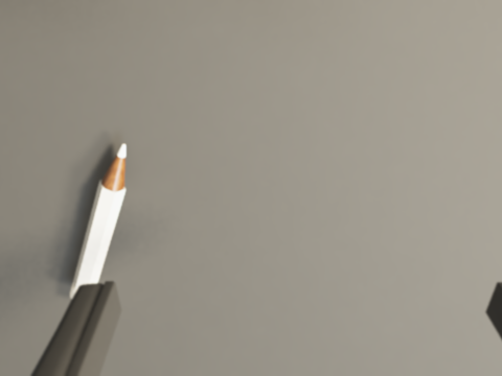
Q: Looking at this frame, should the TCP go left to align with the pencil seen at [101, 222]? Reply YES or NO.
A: YES
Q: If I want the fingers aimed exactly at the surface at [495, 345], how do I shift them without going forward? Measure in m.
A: right: 0.110 m, then down: 0.109 m
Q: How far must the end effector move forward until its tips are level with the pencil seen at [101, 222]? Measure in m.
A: approx. 0.077 m
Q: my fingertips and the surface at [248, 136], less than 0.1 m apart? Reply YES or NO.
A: YES
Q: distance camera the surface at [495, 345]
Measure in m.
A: approx. 0.215 m
